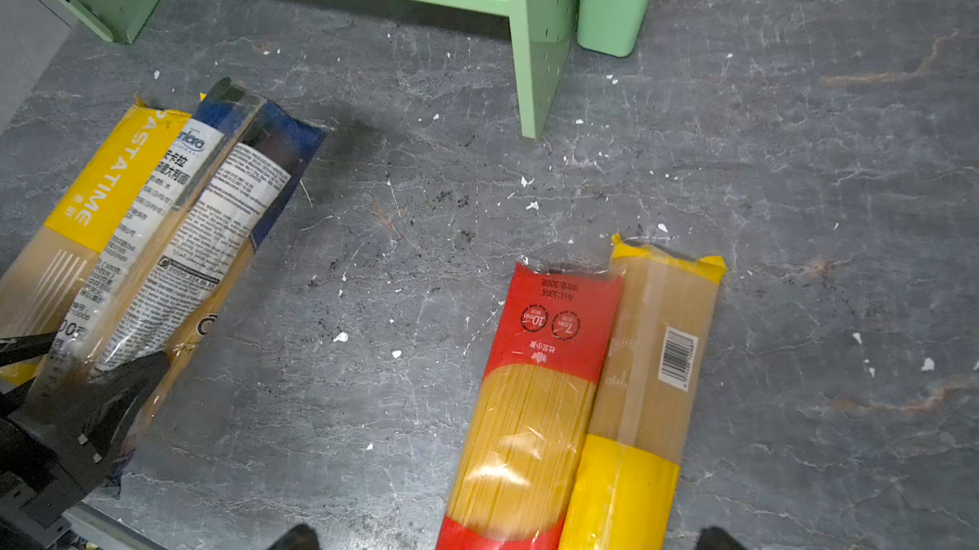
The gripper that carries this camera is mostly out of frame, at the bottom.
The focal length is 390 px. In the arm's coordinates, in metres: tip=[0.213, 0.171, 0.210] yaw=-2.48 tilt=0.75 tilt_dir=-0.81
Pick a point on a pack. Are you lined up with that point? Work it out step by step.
Pack: at (221, 200)
Spot straight below the gripper: (538, 481)
Gap right in the image ≈ -0.203 m
Gap up in the image ≈ 0.164 m
Image right, in the arm's axes = (cos(yaw), sin(yaw)) = (cos(-2.48), sin(-2.48)) = (-0.789, -0.614)
Image up, in the arm's axes = (-sin(yaw), cos(yaw)) = (0.614, -0.789)
Move = gap right × image right + gap up × image up = -0.203 × (-0.789, -0.614) + 0.164 × (0.614, -0.789) = (0.261, -0.005) m
Goal = tip + move = (0.213, 0.171) + (0.261, -0.005) = (0.474, 0.166) m
Distance to move = √(0.261² + (-0.005)²) = 0.261 m
Lined up (within 0.02 m)? 0.261 ≥ 0.02, so no
